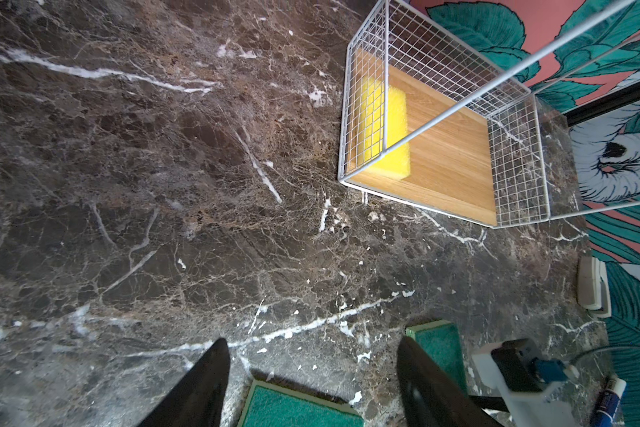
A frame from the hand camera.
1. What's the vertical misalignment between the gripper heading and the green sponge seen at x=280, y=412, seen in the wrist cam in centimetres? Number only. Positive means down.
14.8
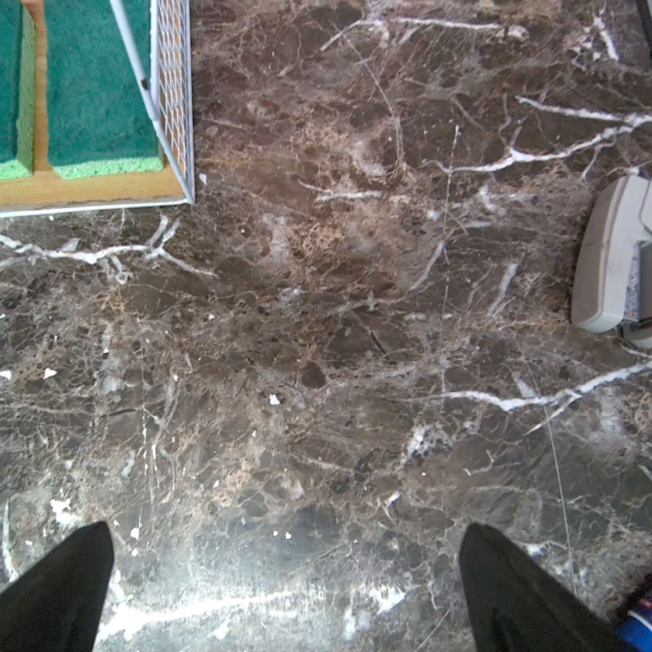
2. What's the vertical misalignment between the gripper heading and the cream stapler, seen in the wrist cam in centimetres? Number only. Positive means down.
-1.3
